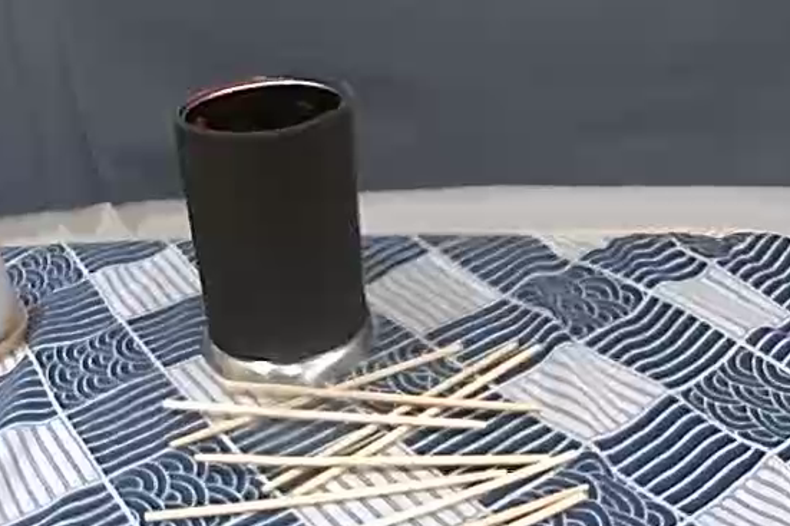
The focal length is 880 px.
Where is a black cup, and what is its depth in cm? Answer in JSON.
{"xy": [265, 149], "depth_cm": 45.9}
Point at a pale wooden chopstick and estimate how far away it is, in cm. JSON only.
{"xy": [569, 499], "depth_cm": 44.3}
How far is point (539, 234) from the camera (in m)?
0.688
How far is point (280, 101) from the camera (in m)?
0.534
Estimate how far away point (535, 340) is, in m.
0.566
